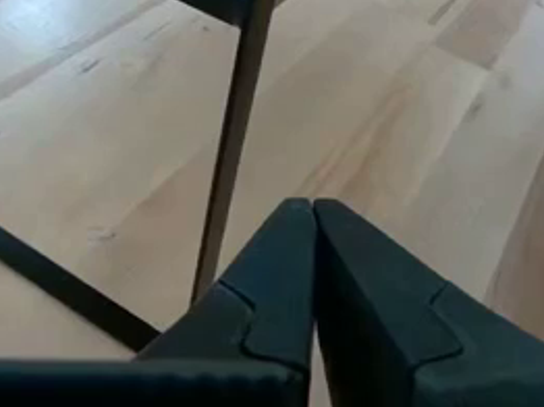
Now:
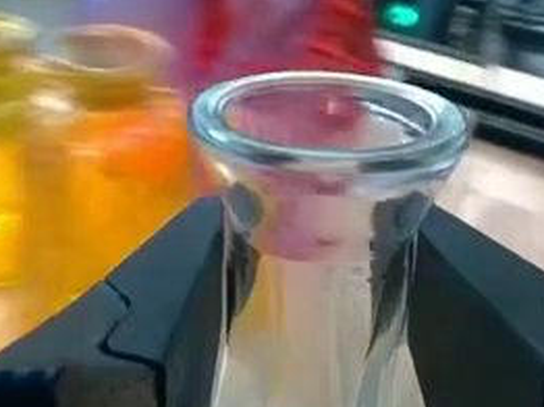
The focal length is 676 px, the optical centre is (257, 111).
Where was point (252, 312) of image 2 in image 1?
moved
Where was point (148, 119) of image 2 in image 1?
out of view
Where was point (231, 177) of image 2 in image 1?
moved
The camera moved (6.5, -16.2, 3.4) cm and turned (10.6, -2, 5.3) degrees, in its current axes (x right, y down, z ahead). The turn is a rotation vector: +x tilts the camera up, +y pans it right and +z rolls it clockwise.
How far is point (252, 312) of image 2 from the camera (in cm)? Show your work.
Match in image 1: it moved, so can't triangulate
Estimated depth ~ 8.8 cm
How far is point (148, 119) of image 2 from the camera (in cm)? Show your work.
Match in image 1: out of view, so can't triangulate
Estimated depth ~ 19.9 cm
